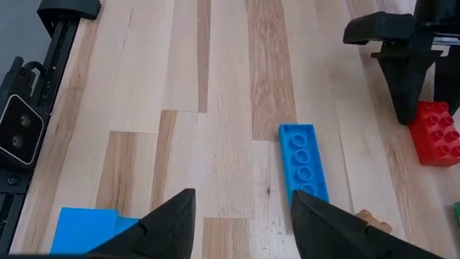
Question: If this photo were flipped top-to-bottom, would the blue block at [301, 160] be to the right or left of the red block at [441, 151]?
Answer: Left

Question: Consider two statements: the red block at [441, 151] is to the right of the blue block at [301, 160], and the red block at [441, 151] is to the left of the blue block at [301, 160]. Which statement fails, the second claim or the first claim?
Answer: The second claim

